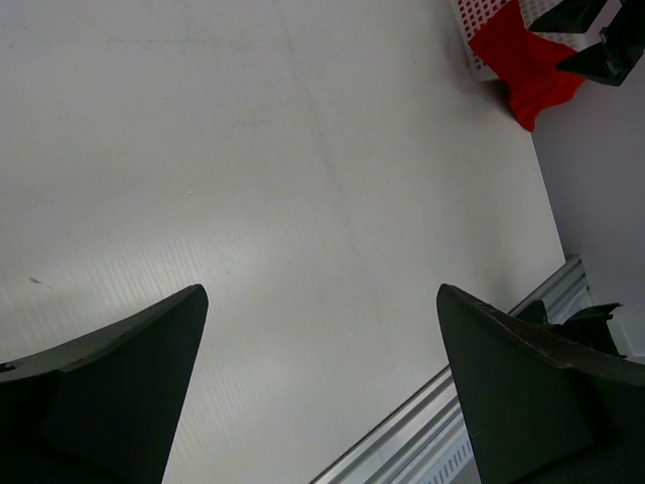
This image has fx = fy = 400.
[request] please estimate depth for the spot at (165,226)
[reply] 339 mm
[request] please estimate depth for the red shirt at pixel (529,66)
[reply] 573 mm
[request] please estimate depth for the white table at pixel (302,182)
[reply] 428 mm
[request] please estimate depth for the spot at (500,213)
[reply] 657 mm
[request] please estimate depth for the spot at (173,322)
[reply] 118 mm
